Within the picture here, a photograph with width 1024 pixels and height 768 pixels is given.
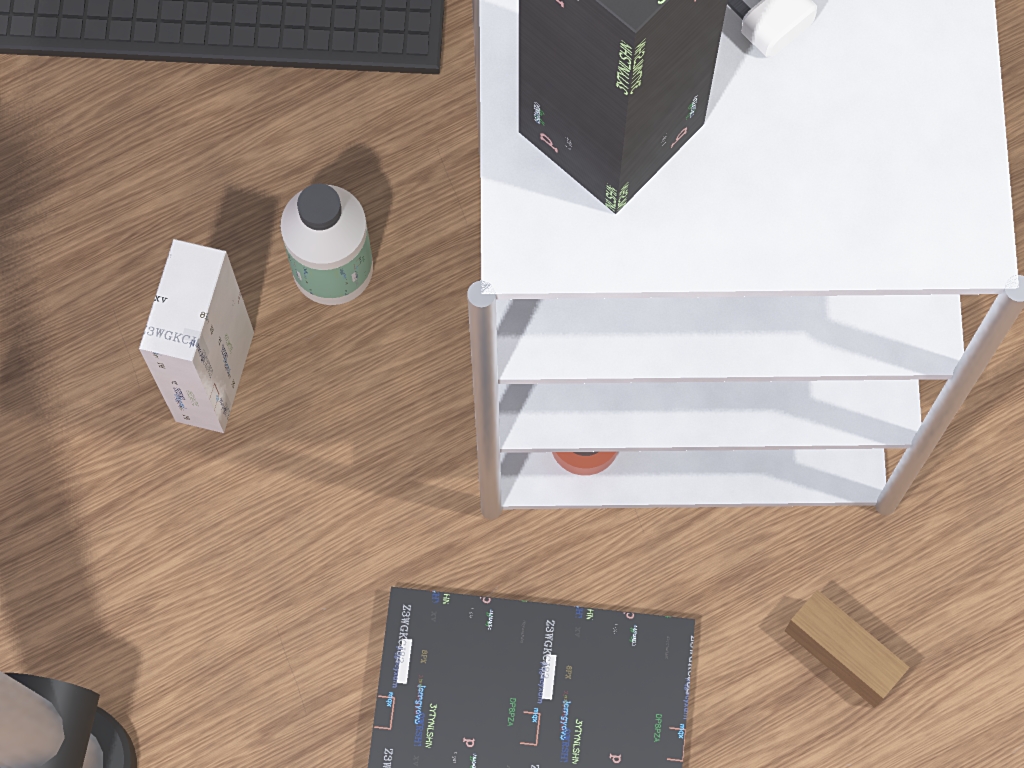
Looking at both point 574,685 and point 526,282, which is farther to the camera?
point 574,685

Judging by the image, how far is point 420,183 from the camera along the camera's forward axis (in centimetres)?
169.7

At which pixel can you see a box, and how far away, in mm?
(197,335), 1482 mm

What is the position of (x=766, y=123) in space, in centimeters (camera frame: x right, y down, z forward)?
(13.8, -14.1, 121.7)

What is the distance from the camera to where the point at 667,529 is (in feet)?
5.297

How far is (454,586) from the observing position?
1602mm

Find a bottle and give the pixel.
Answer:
(327, 244)

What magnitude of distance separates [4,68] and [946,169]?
0.822m

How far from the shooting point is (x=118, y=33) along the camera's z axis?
171.7 cm

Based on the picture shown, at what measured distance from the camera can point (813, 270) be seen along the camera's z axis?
1191 mm

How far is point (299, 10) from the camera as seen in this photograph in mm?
1723

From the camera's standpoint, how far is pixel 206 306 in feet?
4.884

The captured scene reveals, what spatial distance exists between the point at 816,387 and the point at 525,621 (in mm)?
269

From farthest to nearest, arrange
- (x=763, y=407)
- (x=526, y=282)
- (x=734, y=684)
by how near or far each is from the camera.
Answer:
(x=734, y=684), (x=763, y=407), (x=526, y=282)

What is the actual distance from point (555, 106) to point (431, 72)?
591 millimetres

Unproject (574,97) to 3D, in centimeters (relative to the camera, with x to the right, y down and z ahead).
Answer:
(3.1, -14.2, 111.3)

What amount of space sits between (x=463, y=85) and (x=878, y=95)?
0.558 metres

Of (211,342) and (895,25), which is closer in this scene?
(895,25)

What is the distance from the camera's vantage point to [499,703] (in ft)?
5.109
